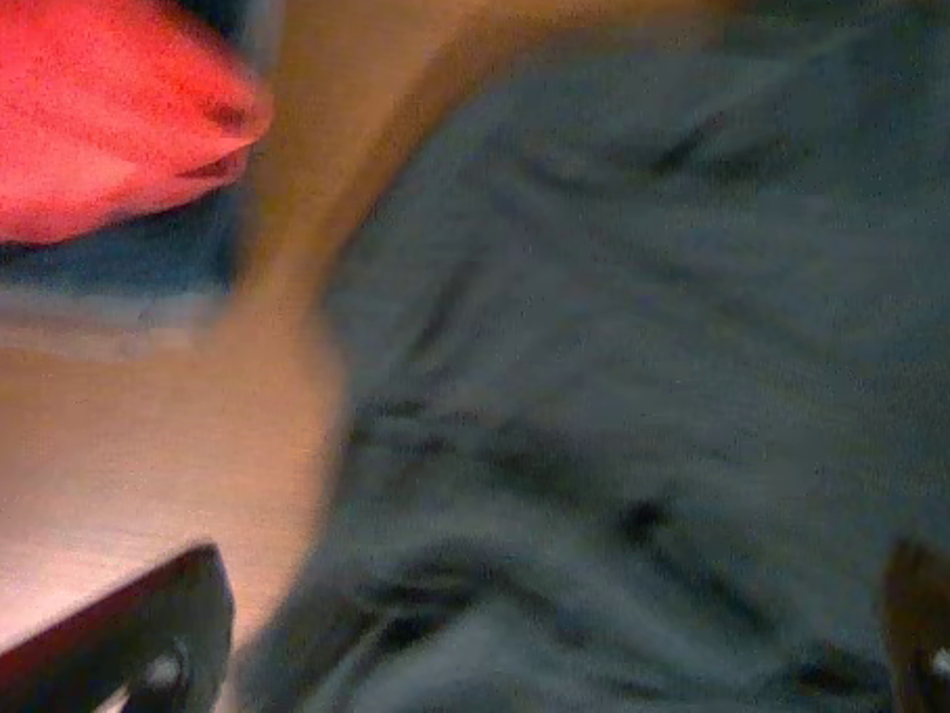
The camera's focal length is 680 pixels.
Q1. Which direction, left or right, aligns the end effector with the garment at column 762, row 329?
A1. right

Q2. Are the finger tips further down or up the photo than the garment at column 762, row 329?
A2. down

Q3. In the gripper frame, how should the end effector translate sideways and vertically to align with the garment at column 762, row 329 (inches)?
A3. right by 3.5 in, down by 2.2 in

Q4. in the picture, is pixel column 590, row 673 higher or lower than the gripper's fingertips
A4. lower

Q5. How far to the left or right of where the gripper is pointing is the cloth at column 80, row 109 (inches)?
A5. left by 5.4 in

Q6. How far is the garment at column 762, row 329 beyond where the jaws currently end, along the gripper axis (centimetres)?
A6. 19.8 cm

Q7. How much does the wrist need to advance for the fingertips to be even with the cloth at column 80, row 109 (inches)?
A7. 5.1 in

